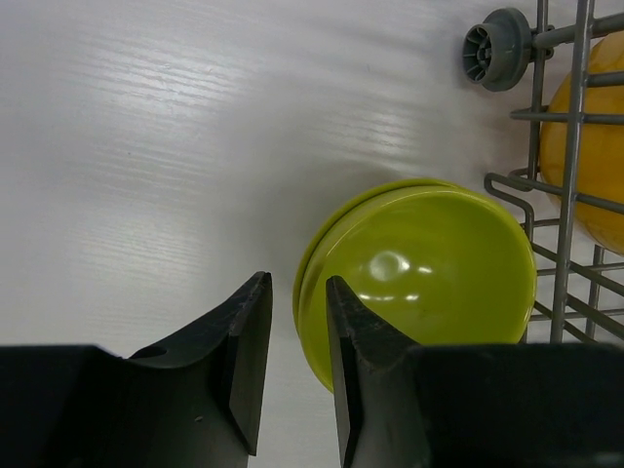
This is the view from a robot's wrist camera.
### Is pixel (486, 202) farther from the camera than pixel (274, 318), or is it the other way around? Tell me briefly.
Pixel (274, 318) is more distant.

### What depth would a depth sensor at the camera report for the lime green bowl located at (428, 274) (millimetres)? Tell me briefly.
Its depth is about 205 mm.

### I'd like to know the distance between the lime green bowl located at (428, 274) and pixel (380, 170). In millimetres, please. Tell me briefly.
Roughly 63 mm.

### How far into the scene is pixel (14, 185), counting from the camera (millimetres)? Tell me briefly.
Looks like 187 mm.

